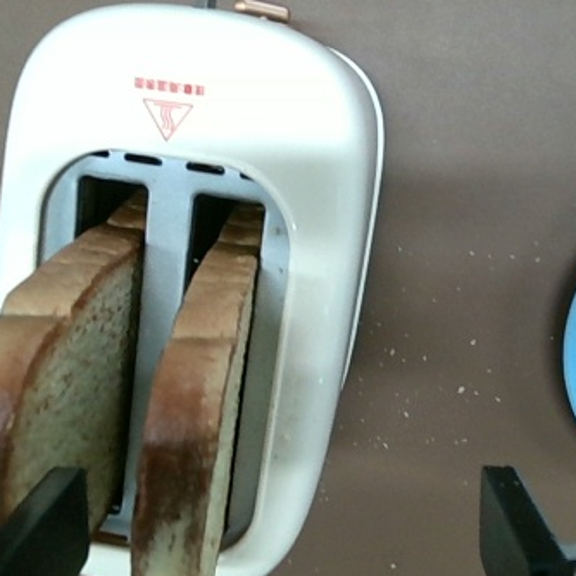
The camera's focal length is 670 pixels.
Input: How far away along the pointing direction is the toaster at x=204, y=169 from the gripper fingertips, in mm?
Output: 72 millimetres
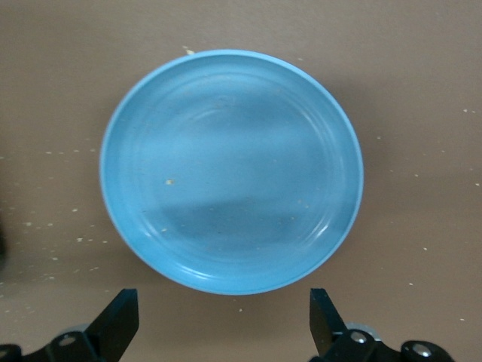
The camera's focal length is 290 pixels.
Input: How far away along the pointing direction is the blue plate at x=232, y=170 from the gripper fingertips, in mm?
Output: 80 millimetres
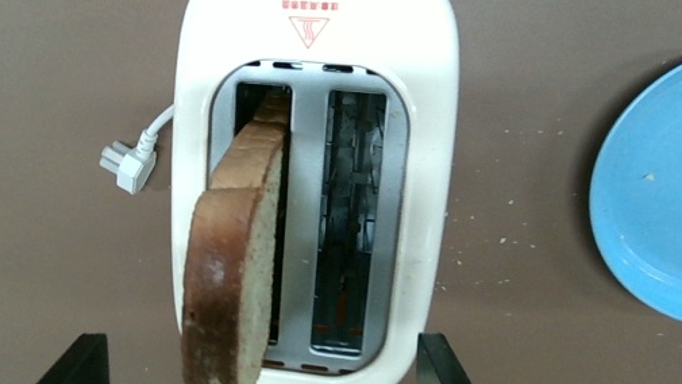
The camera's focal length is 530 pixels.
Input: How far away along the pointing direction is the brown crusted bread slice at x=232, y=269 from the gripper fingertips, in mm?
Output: 6 millimetres
